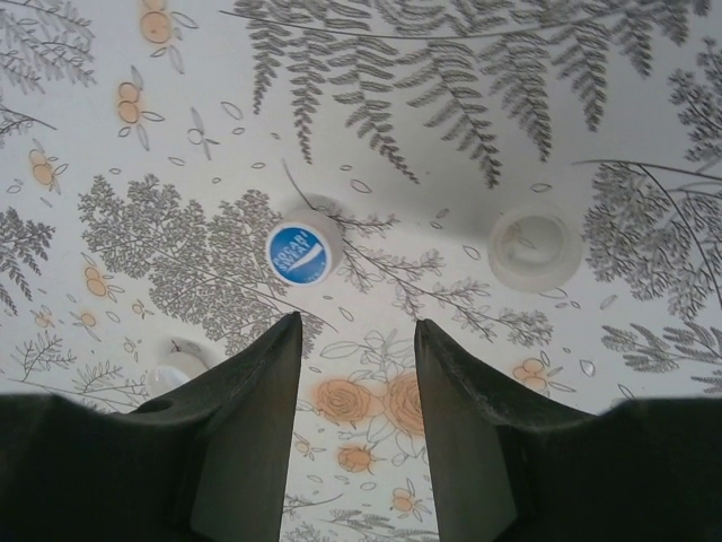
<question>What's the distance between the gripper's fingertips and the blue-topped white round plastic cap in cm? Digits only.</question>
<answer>4.6</answer>
